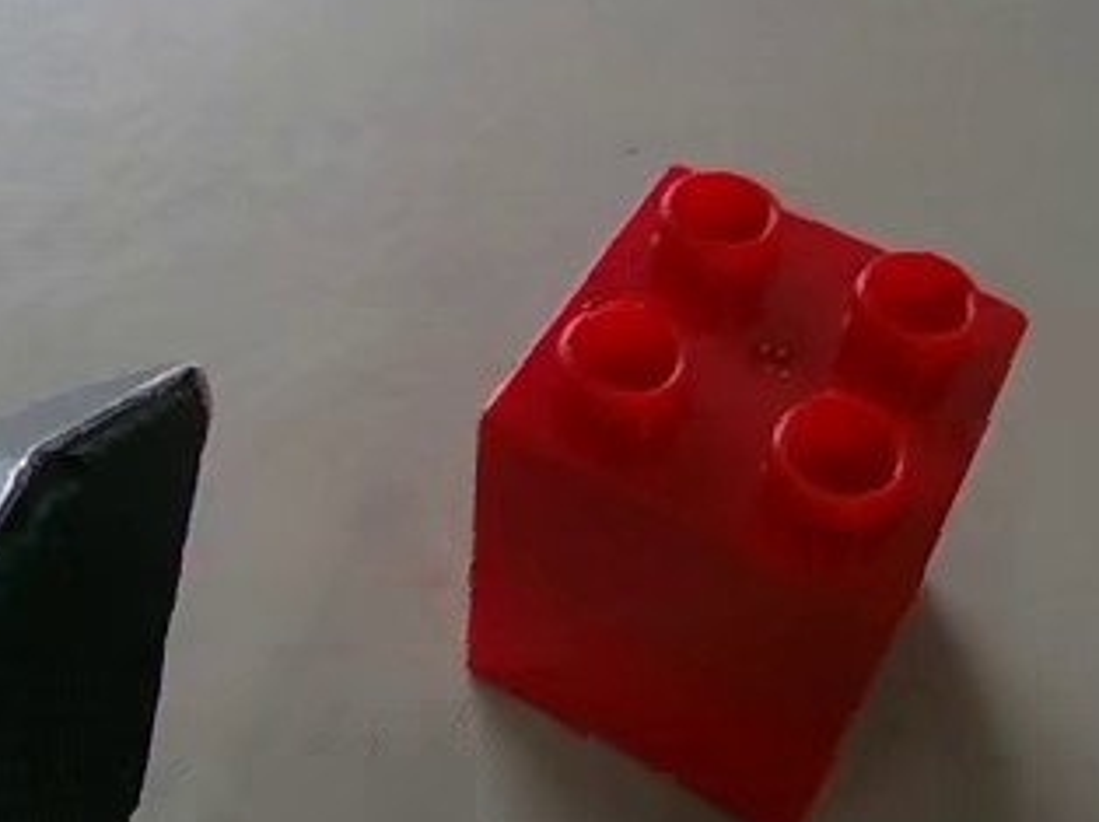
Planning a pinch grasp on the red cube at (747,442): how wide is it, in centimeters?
3.4 cm
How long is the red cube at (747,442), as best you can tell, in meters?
0.049 m
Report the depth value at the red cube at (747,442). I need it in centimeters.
10.4 cm
